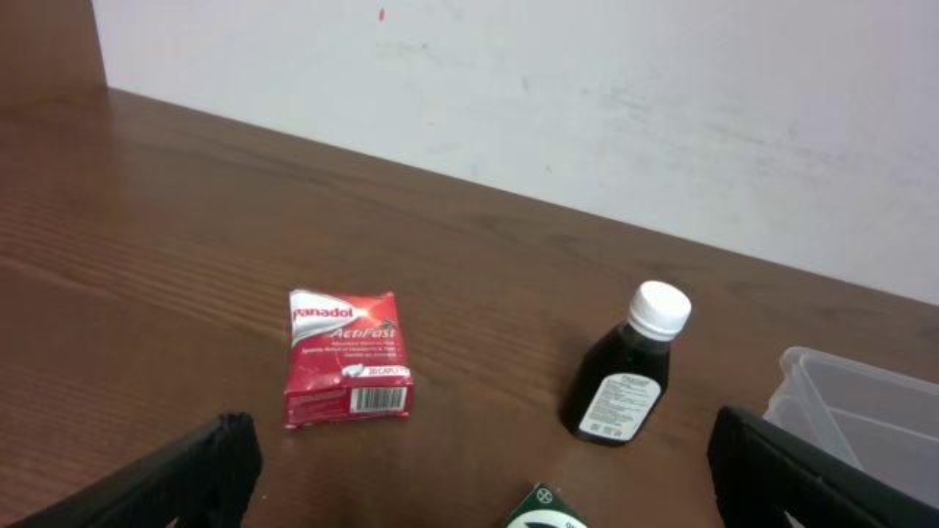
What distance along the pointing axis separates the jaws from the red box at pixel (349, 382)? -> 13.8 cm.
How far would my fingertips travel in a straight line to get to the bottle? -> 20.4 cm.
Would you say the white cap is less than 27 cm from the gripper's fingertips? -> Yep.
On which side, left or right, of the fingers is the red box? -> Left.
